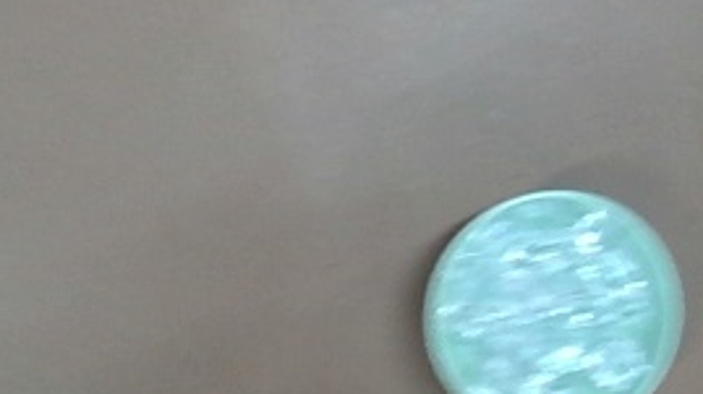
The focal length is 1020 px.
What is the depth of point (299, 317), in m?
0.592
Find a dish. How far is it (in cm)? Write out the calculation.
Location: (458, 390)
Opposite edges: (422, 315), (683, 315)
Apparent size = 683 − 422 = 261 px
Actual size ≈ 14.3 cm
Distance from the camera = focal length × actual size / apparent size = 1020 × 14.3 / 261 = 55.9 cm
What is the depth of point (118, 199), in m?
0.584
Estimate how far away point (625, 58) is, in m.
0.598
